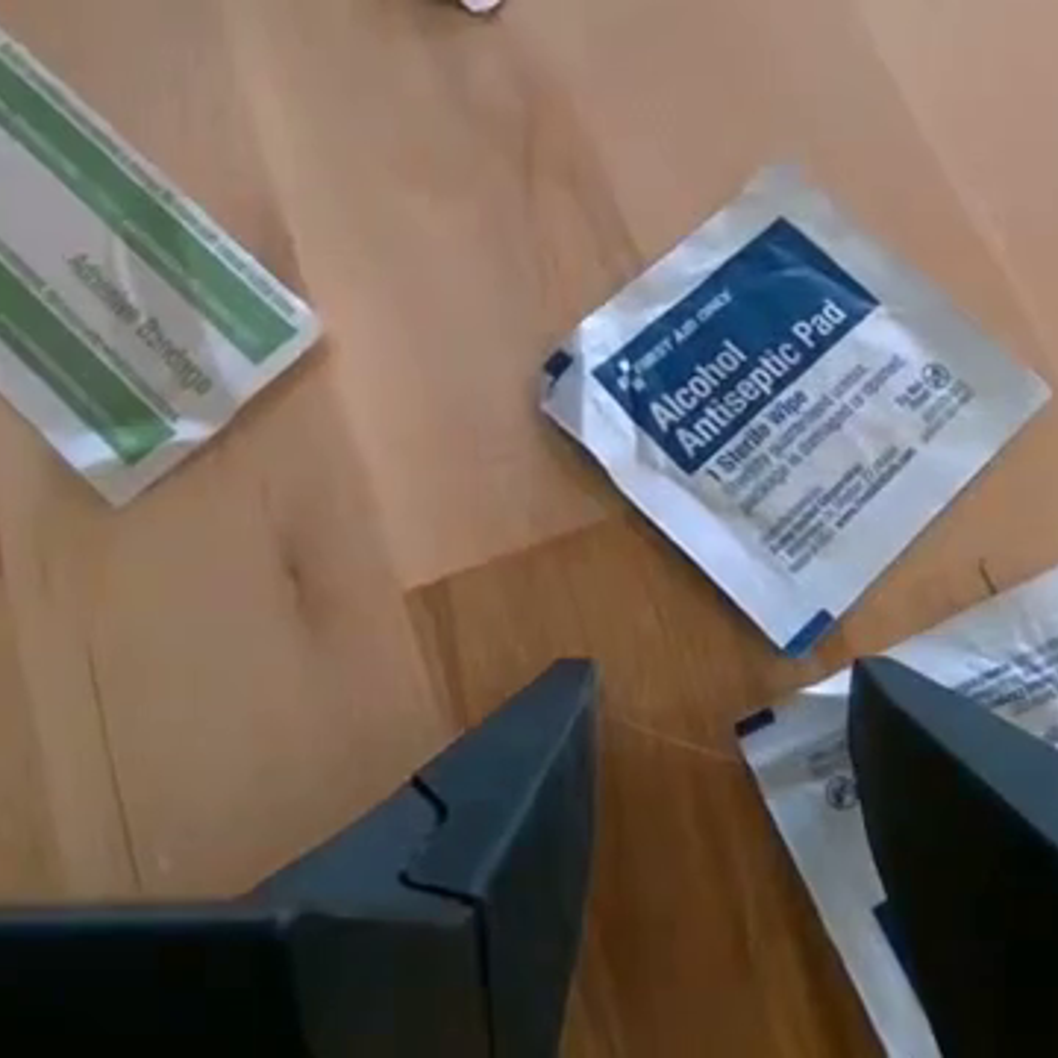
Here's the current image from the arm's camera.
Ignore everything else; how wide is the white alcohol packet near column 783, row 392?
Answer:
5.1cm
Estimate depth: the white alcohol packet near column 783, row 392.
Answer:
12.7cm
